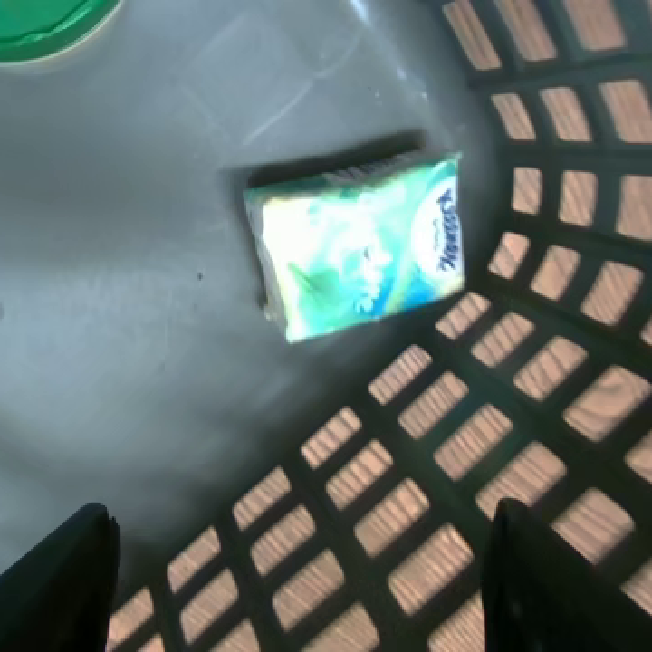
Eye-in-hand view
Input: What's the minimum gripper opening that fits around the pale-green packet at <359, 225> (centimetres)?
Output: Approx. 7.0 cm
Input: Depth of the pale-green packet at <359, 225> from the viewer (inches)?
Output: Approx. 7.7 in
